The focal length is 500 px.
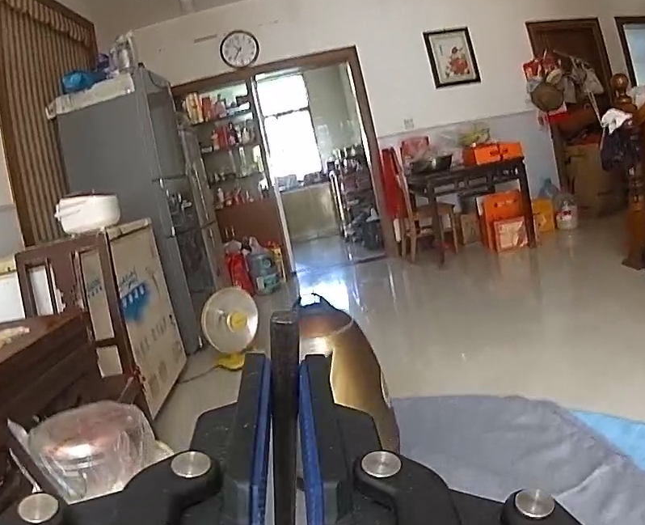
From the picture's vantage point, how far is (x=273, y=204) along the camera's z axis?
181.93 inches

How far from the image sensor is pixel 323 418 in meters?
0.093

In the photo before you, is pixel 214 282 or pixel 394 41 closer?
pixel 214 282

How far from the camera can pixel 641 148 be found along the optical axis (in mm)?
2531

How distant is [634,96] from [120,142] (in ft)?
10.489

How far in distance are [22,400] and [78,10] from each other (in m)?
3.621

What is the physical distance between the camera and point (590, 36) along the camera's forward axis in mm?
4329

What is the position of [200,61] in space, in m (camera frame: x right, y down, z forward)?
(-1.130, -1.903, 4.332)

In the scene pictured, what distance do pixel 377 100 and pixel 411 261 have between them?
5.014 ft

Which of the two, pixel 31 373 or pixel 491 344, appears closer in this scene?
pixel 31 373

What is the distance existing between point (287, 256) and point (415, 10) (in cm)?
267.2

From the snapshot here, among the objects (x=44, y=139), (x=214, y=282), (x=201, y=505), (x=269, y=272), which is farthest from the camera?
(x=269, y=272)

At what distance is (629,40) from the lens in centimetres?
433.4

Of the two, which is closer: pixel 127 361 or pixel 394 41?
pixel 127 361

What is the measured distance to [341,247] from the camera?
4.903 meters

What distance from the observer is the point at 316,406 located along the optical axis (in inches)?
3.83

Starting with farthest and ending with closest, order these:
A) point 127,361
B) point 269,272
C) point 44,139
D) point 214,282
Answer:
1. point 269,272
2. point 214,282
3. point 44,139
4. point 127,361

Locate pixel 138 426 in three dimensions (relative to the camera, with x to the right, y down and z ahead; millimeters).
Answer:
(-200, 185, 504)

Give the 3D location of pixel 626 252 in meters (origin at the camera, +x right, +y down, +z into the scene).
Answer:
(2.179, -0.041, 3.085)

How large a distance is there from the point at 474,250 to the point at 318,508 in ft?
14.321

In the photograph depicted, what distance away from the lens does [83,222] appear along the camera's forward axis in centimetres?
214.9

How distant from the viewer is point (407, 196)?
14.364 feet

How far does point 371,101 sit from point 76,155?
2.756 metres
